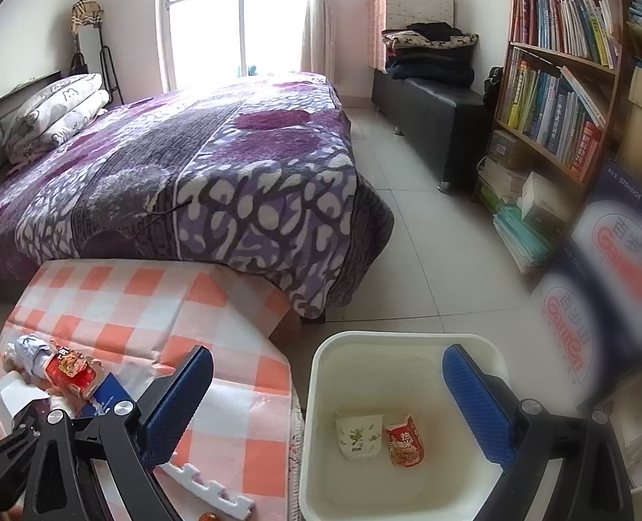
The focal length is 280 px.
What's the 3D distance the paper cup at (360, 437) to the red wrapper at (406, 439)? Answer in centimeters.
~7.7 cm
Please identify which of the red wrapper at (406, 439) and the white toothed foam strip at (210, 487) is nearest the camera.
the white toothed foam strip
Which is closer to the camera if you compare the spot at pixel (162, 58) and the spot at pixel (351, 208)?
the spot at pixel (351, 208)
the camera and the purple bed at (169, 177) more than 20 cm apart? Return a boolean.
true
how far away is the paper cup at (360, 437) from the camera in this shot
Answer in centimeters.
~40.0 cm
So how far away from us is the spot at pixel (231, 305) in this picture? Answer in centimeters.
~35.7 cm
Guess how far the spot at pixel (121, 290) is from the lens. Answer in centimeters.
~34.6 cm
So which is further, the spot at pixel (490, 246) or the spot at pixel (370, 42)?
the spot at pixel (370, 42)
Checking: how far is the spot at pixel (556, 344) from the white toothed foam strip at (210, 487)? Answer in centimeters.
~79.0 cm
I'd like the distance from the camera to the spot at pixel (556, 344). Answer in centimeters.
~52.2 cm
